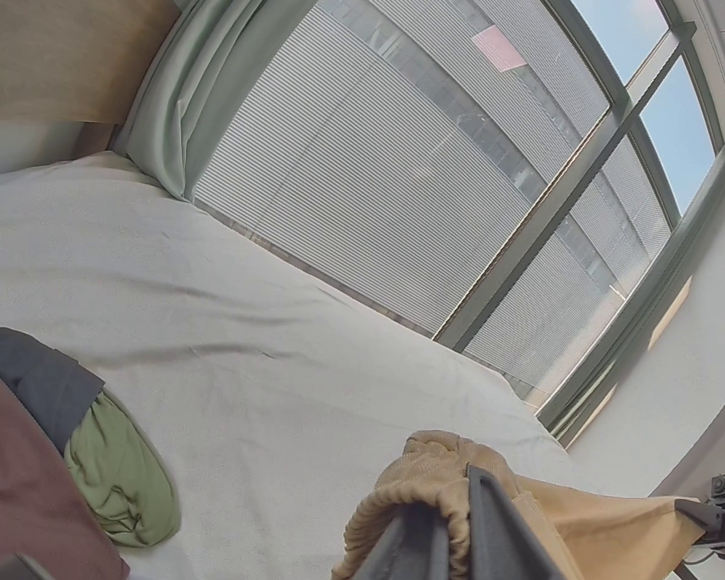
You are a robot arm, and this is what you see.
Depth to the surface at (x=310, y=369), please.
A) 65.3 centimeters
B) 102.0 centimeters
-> A
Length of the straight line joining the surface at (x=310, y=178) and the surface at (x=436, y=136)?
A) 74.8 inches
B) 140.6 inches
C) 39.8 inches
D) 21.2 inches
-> D
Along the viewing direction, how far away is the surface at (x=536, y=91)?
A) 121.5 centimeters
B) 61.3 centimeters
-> A
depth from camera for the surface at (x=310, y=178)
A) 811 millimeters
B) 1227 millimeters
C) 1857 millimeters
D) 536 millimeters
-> B
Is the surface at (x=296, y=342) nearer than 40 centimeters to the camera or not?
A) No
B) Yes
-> A
